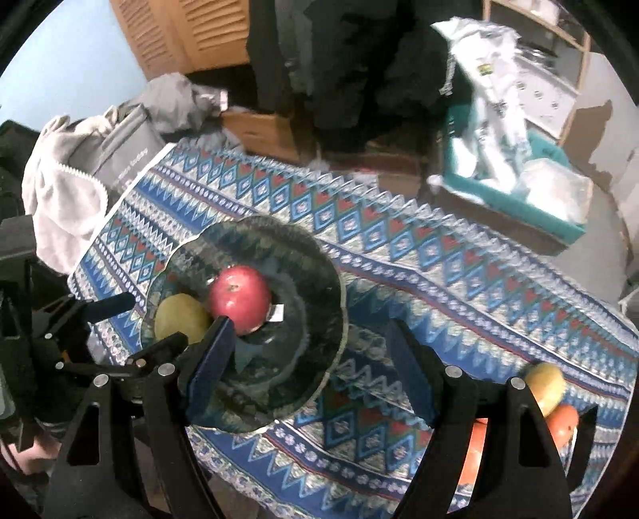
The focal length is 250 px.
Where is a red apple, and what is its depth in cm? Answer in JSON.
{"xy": [240, 294], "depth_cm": 23.2}
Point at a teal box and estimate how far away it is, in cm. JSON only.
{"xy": [498, 197], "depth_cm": 32.2}
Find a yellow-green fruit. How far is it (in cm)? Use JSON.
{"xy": [180, 312], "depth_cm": 23.7}
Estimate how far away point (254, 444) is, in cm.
20.0
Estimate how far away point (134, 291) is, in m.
0.323
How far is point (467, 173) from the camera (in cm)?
38.0
